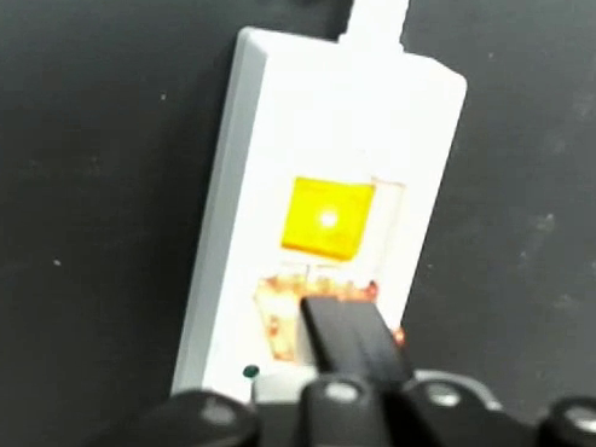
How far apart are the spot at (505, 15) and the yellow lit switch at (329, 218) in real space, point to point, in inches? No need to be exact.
3 inches
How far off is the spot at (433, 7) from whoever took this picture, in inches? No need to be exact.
10 inches
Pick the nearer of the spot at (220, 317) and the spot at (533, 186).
the spot at (220, 317)
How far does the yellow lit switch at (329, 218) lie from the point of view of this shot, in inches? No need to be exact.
9 inches
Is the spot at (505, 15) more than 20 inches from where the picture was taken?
no
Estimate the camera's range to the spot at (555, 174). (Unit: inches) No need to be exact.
11 inches
